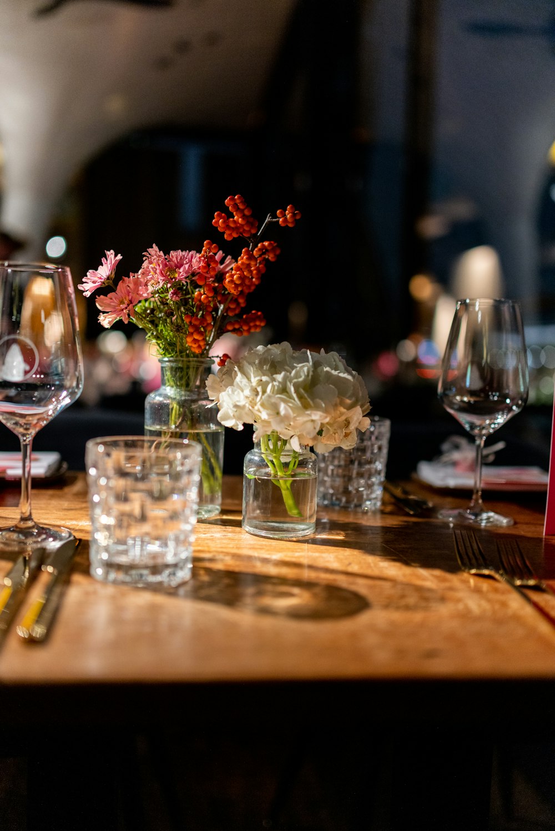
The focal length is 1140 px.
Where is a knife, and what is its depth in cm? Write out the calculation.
Location: (49, 595)
Opposite edges: (28, 642), (73, 537)
Apparent span = sqrt((73 - 28)**2 + (642 - 537)**2) = 114 px
Real span ~ 8.0 cm
Depth = focal length * real span / apparent span = 1140 * 8.0 / 114 = 80.0 cm
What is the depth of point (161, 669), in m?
0.71
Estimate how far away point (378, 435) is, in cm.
114.6
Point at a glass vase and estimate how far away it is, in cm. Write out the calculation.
Location: (190, 421)
Opposite edges: (170, 358), (218, 513)
Apparent span = sqrt((218 - 170)**2 + (513 - 358)**2) = 162 px
Real span ~ 14.8 cm
Depth = focal length * real span / apparent span = 1140 * 14.8 / 162 = 104.1 cm
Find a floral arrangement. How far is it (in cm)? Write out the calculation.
Location: (191, 286)
Opposite edges: (105, 326), (299, 216)
Apparent span = sqrt((299 - 105)**2 + (326 - 216)**2) = 223 px
Real span ~ 19.6 cm
Depth = focal length * real span / apparent span = 1140 * 19.6 / 223 = 100.2 cm
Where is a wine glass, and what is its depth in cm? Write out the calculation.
Location: (483, 384)
Opposite edges: (474, 524), (489, 299)
Apparent span = sqrt((489 - 474)**2 + (524 - 299)**2) = 225 px
Real span ~ 21.8 cm
Depth = focal length * real span / apparent span = 1140 * 21.8 / 225 = 110.5 cm
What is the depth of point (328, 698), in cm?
71.5
